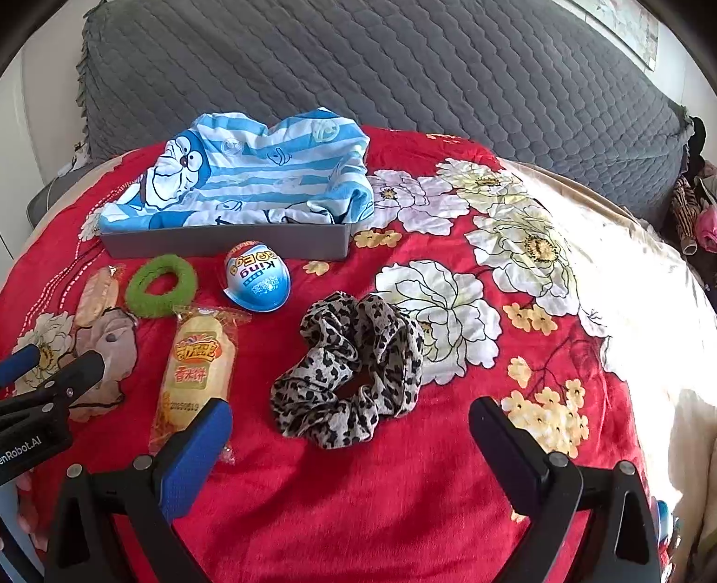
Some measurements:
[request] In this image, which is closer: the blue striped cartoon cloth seen at <244, 177> or the leopard scrunchie seen at <350, 369>?
[reply] the leopard scrunchie
[request] How far away does the point at <154, 287> sit from the point where this was shot?
[reply] 22.6 centimetres
[request] Given 10 centimetres, is the point at <289, 174> nearer the camera than that? (Y/N)
[reply] N
[request] The point at <366, 93> further away than the point at <415, 463>? (Y/N)
[reply] Y
[request] How much is the distance from the point at <269, 205> to the point at <289, 174>?
[reply] 8.6 centimetres
[request] The point at <458, 278> is how far from the camera?
[reply] 22.9 centimetres
[request] The point at <529, 146> is how far from the camera?
[reply] 58.3 centimetres
